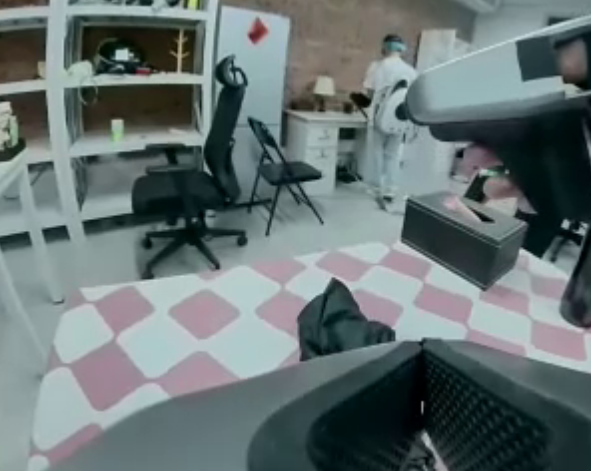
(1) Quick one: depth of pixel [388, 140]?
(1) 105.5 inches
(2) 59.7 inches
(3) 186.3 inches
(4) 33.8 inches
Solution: (1) 105.5 inches
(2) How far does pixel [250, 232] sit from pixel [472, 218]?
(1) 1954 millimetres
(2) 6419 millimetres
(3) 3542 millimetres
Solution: (1) 1954 millimetres
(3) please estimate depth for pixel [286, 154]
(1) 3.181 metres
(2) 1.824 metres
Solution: (1) 3.181 metres
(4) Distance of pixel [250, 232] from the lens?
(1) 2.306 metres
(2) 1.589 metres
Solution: (1) 2.306 metres
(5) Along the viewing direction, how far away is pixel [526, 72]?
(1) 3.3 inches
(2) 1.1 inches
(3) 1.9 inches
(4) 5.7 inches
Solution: (1) 3.3 inches
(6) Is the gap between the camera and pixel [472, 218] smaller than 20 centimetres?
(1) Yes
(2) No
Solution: (2) No
